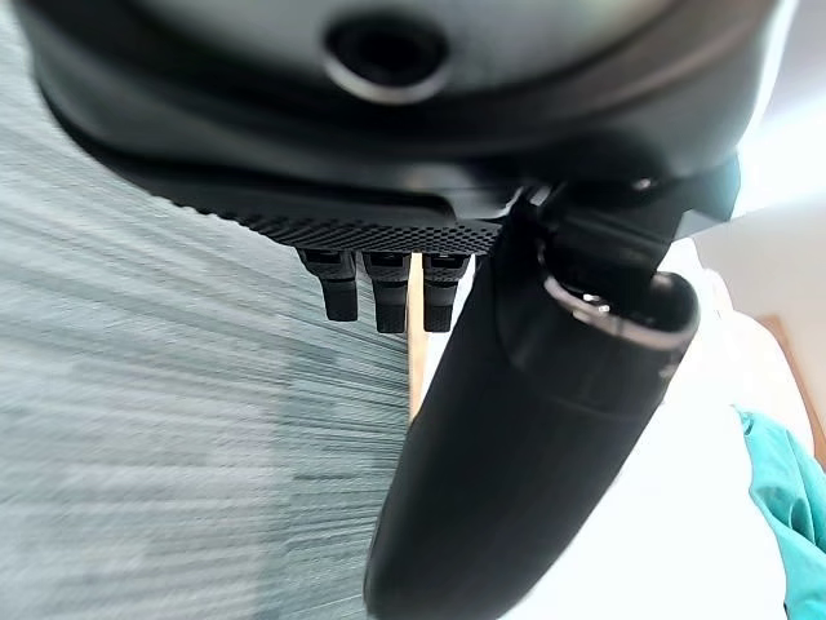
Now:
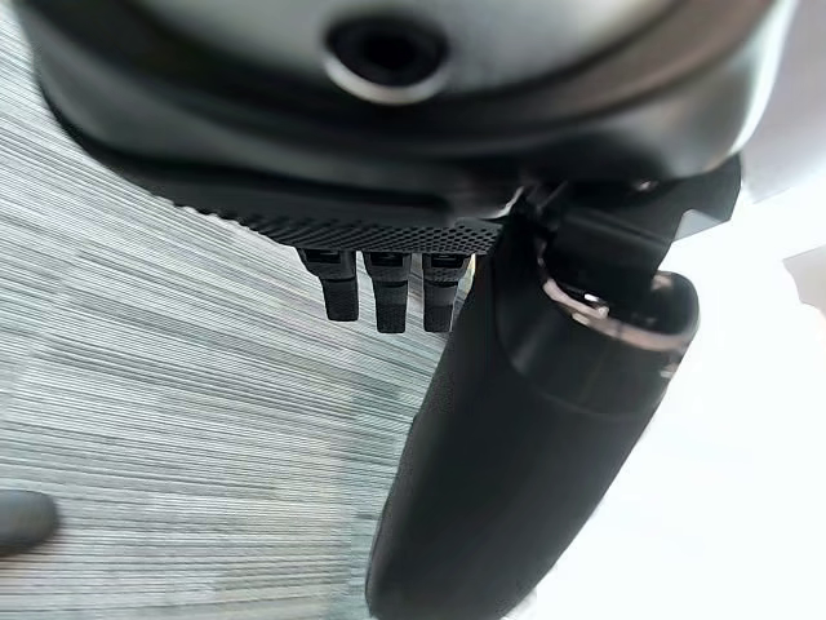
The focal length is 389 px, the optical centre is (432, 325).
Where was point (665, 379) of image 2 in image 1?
on the gripper
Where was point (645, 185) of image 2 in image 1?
on the gripper
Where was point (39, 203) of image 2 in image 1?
out of view
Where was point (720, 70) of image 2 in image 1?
on the gripper
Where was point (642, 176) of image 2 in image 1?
on the gripper
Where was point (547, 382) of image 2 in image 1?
on the gripper
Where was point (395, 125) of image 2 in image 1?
on the gripper
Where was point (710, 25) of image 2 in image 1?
on the gripper
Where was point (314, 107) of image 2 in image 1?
on the gripper
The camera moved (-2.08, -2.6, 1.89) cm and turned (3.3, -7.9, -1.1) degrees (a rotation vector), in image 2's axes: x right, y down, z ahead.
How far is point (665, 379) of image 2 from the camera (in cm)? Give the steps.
Match in image 1: it moves with the camera, so can't triangulate
Depth ≈ 6.1 cm
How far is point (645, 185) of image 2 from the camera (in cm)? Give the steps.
Match in image 1: it moves with the camera, so can't triangulate
Depth ≈ 6.0 cm
